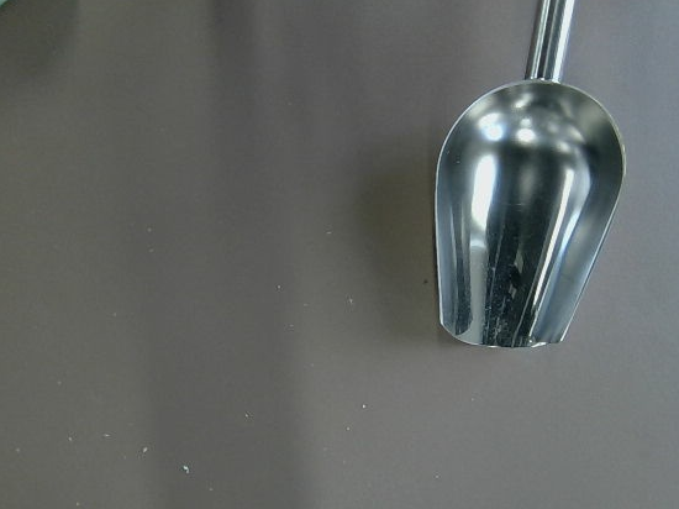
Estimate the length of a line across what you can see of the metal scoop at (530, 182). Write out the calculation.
Real size ≈ 16.0 cm
Edges: (530, 51), (530, 346)
Size in pixels = 346 - 51 = 295 px
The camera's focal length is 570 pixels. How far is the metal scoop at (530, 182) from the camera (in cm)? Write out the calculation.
Depth = focal length * real size / size in pixels = 570 * 16.0 / 295 = 30.9 cm
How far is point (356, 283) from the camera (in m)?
0.337
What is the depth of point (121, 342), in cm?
33.9
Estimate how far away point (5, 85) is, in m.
0.331
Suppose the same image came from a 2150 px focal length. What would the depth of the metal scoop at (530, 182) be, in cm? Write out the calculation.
Depth = focal length * real size / size in pixels = 2150 * 16.0 / 295 = 116.6 cm
